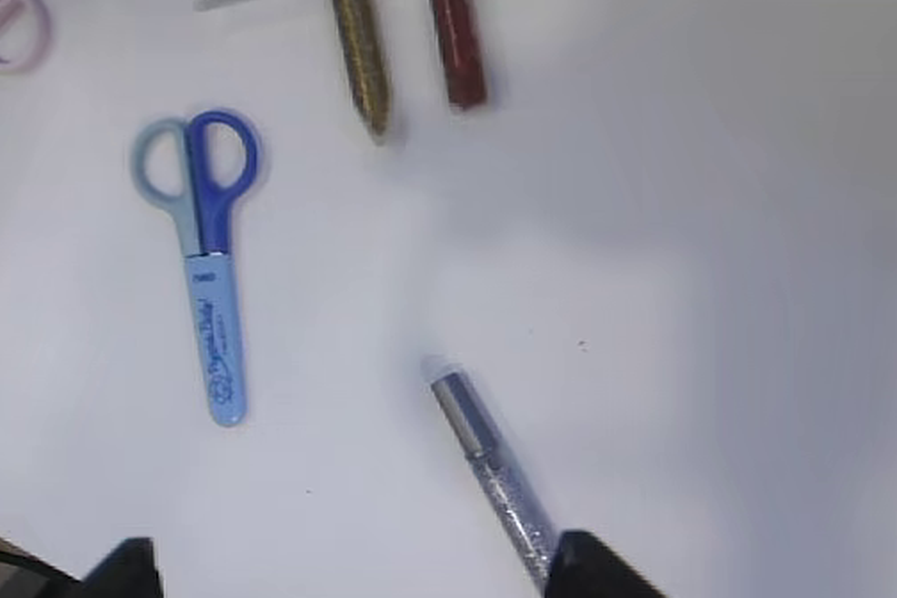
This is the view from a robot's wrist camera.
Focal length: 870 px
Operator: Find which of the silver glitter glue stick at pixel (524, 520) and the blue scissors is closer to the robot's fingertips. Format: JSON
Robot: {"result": "silver glitter glue stick"}
